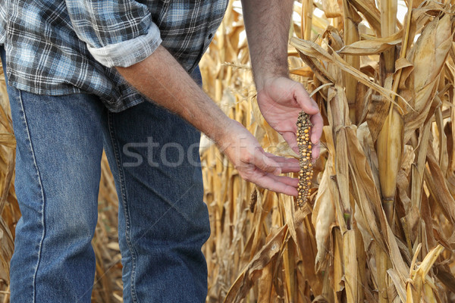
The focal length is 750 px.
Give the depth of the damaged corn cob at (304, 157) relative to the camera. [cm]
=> 144.2
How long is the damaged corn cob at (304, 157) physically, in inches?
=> 7.3
